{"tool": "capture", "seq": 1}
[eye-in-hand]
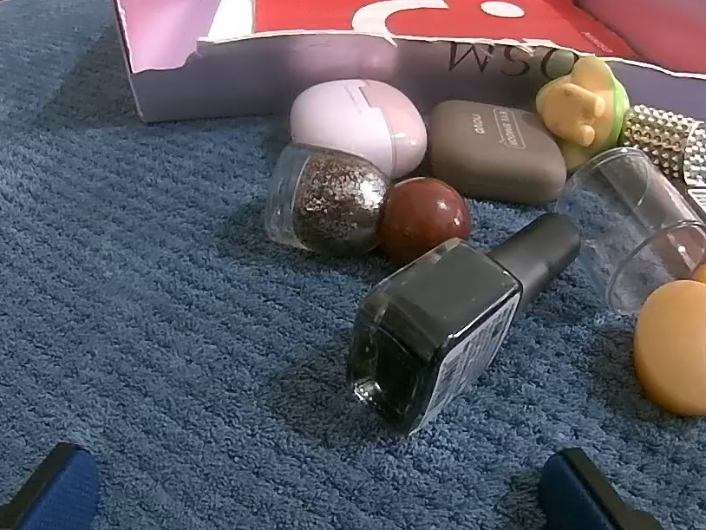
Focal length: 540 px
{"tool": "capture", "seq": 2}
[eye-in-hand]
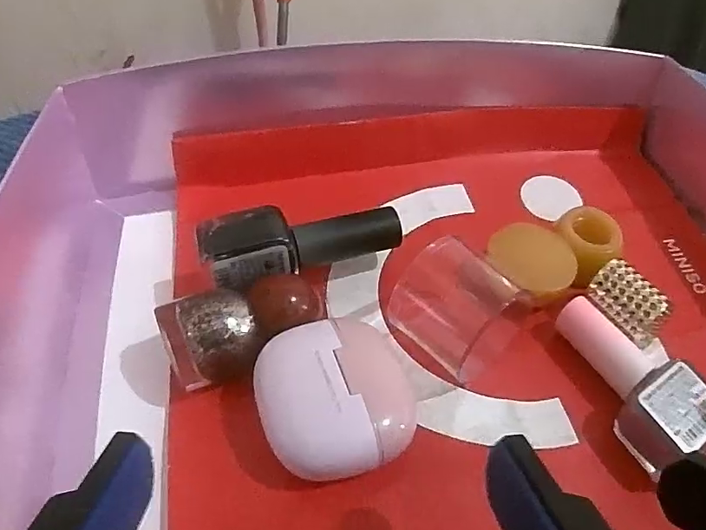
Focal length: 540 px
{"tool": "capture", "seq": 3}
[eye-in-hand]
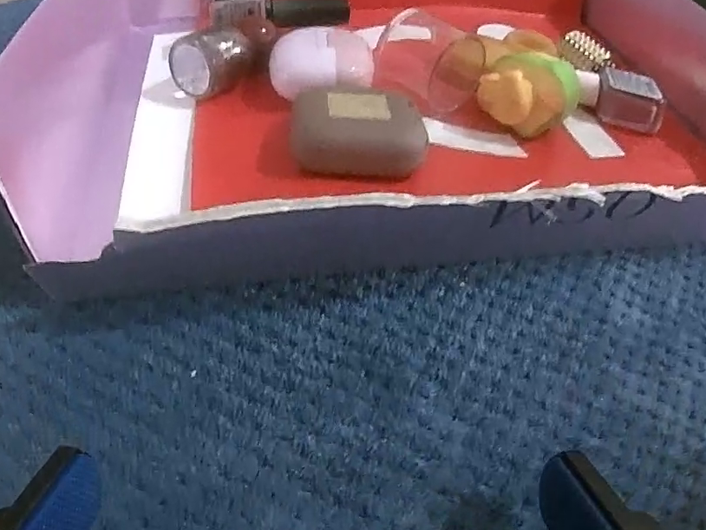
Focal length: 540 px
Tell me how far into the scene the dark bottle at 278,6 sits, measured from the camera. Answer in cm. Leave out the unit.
24.7
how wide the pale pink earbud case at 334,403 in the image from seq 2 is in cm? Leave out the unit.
4.7
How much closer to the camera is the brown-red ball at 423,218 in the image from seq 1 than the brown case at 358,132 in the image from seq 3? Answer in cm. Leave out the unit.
3.5
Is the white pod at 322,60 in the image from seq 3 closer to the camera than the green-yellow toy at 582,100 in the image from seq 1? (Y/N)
N
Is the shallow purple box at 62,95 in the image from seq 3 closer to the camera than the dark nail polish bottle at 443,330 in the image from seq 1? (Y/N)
N
